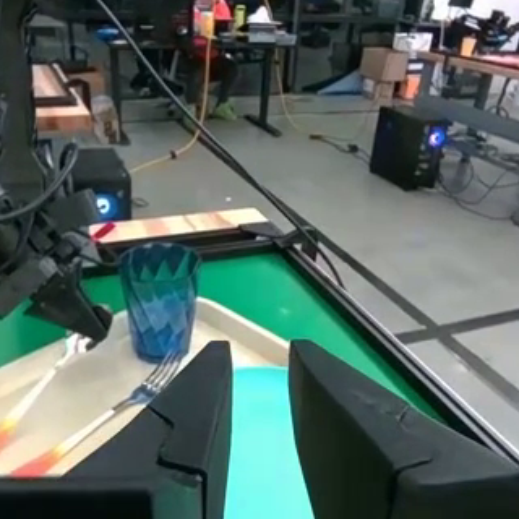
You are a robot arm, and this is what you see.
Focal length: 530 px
1. How long do you think the cup seen at (156, 265) is in cm?
12.9cm
2. how wide would u say the cup seen at (156, 265) is
Measure in cm.
7.4cm
3. As seen in the photo, which lies farther from the camera: the cup seen at (156, 265) or the fork seen at (49, 459)?
the cup
4. How far away from the viewer does the beige tray seen at (99, 378) sit in cm?
56.6cm
